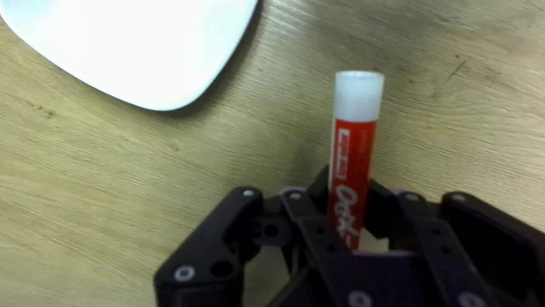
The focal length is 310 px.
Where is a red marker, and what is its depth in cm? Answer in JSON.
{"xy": [358, 84], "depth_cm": 11.8}
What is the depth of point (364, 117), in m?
0.122
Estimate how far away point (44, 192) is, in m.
0.326
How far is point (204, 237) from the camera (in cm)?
10.0
